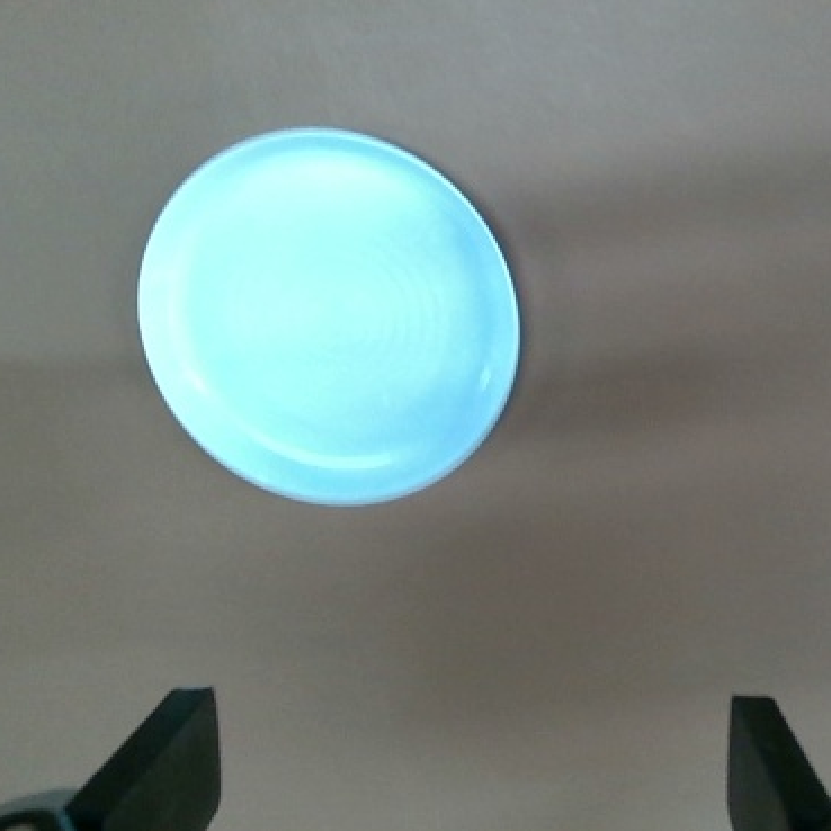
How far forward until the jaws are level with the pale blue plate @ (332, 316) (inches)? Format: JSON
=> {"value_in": 11.2}
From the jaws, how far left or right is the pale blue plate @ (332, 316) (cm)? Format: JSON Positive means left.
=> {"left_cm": 9.1}
